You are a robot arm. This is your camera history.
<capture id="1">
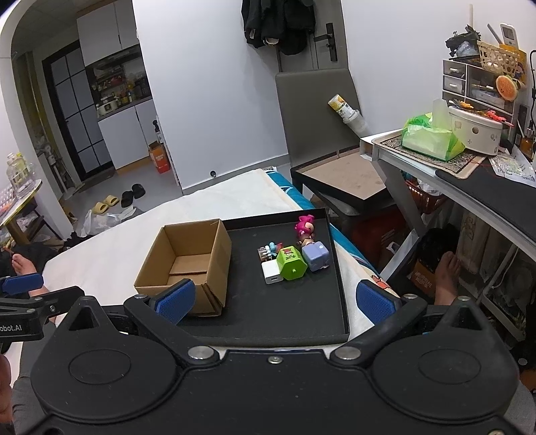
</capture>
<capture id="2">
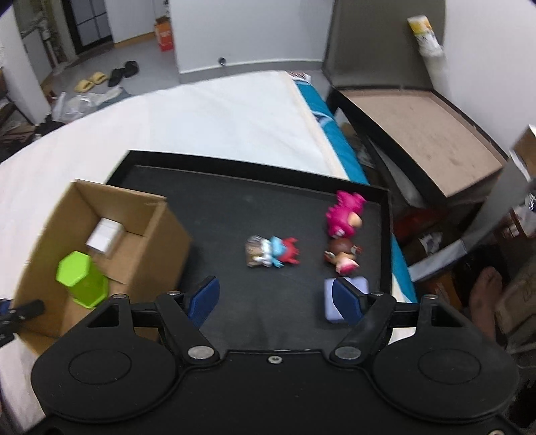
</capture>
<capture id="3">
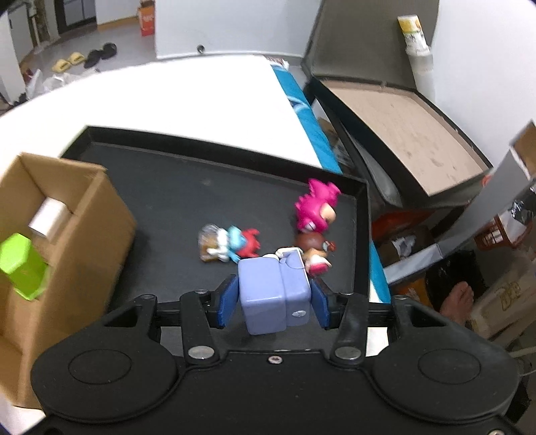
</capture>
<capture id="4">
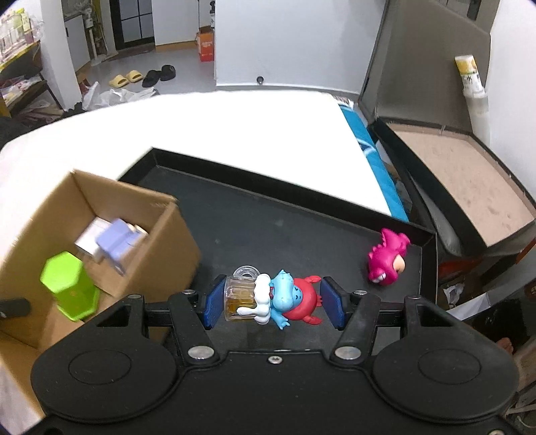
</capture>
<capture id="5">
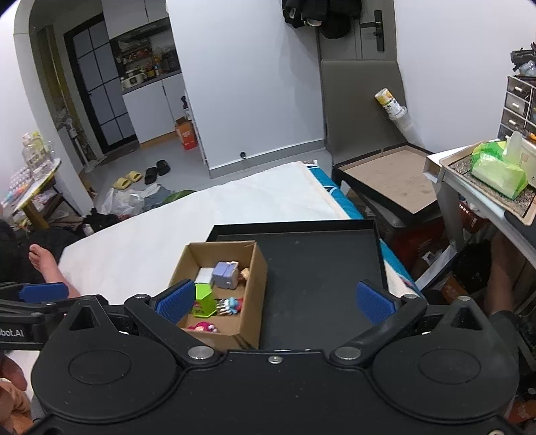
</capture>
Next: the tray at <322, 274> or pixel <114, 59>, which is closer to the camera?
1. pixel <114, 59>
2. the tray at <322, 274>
2

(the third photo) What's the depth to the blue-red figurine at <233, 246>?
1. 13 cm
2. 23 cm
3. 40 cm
2

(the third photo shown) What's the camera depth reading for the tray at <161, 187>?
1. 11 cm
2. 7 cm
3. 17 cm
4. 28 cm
4

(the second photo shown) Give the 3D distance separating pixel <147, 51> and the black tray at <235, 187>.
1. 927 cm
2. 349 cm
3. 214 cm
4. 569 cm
3

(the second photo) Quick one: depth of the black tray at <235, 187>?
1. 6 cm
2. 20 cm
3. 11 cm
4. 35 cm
4

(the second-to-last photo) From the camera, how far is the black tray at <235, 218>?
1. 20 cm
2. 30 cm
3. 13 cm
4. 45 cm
2

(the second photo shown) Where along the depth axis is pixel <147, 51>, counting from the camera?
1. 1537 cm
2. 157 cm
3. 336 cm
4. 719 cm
2

